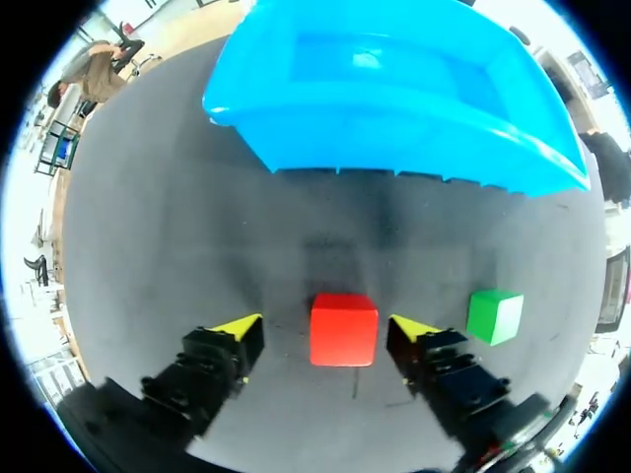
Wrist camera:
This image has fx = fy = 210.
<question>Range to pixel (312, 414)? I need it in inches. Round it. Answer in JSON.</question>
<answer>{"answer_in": 4}</answer>
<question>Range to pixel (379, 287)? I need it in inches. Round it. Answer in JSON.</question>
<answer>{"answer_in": 4}</answer>
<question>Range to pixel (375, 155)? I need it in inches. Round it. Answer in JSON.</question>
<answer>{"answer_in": 4}</answer>
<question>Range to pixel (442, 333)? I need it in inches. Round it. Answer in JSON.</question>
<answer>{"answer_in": 3}</answer>
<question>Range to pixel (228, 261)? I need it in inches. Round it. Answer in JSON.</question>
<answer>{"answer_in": 4}</answer>
